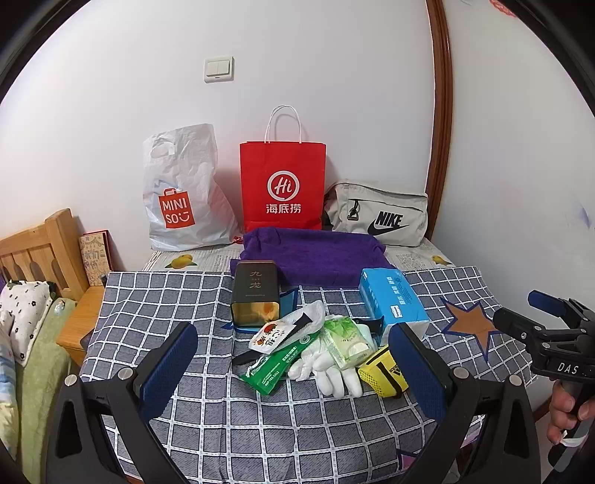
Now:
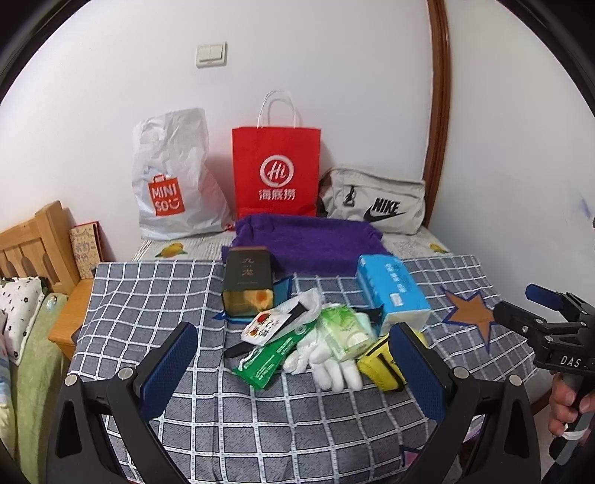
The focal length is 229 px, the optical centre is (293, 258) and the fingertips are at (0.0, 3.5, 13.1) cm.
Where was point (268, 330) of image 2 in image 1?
[274, 340]
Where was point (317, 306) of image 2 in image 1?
[320, 317]
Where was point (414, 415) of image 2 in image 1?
[411, 421]
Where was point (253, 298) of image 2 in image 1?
[260, 309]
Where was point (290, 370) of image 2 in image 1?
[294, 377]
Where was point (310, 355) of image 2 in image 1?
[313, 363]
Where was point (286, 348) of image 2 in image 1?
[291, 356]
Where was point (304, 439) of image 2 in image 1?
[306, 441]
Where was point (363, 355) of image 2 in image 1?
[363, 364]
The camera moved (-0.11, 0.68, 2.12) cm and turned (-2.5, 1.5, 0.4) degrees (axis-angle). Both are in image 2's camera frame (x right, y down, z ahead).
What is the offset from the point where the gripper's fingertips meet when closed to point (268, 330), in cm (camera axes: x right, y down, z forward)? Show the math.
Match in image 1: (274, 340)
Lens distortion: small
Without the rotation = (274, 340) rotated by (2.5, -1.5, -0.4) degrees = (269, 329)
Parallax in x = 269 − 268 = 1 px, too small to triangulate
Depth ≈ 30.5 cm
Right of the camera ≈ -3.5 cm
Down from the camera ≈ 9.9 cm
From the fingertips = (right, down, depth) − fingertips = (-3.5, 9.9, 30.5) − (0.0, 3.5, 13.1) = (-3.5, 6.4, 17.4) cm
Would the fingertips close on that exact spot? no
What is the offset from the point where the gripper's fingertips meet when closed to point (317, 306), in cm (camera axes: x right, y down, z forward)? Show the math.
Match in image 1: (320, 317)
Lens distortion: small
Without the rotation = (320, 317) rotated by (2.5, -1.5, -0.4) degrees = (314, 306)
Parallax in x = 314 − 317 = -3 px, too small to triangulate
Depth ≈ 30.6 cm
Right of the camera = (x − centre x) × depth ÷ focal length = (317 − 293) × 30.6 ÷ 229 = 3.2 cm
Down from the camera = (y − centre y) × depth ÷ focal length = (306 − 258) × 30.6 ÷ 229 = 6.4 cm
From the fingertips = (right, down, depth) − fingertips = (3.2, 6.4, 30.6) − (0.0, 3.5, 13.1) = (3.2, 2.9, 17.5) cm
Would the fingertips close on that exact spot? no
